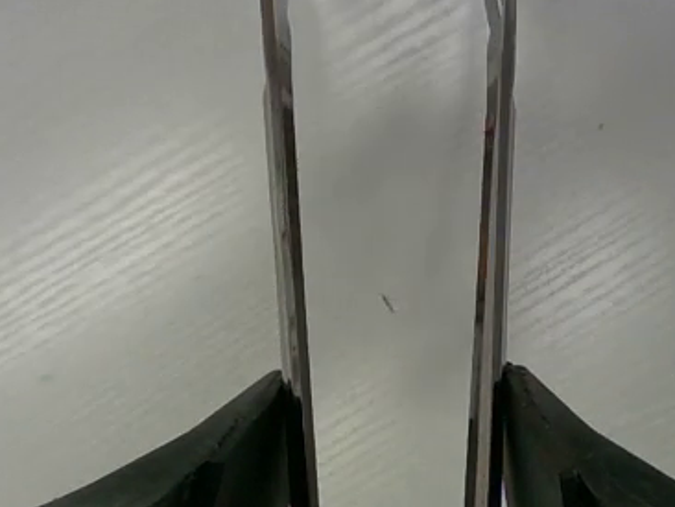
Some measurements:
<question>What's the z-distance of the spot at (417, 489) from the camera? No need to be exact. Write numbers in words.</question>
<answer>Nine inches.</answer>
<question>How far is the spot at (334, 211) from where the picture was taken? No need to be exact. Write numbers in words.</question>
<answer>Nine inches.</answer>
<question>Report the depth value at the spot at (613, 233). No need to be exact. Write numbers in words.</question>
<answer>Eight inches.</answer>
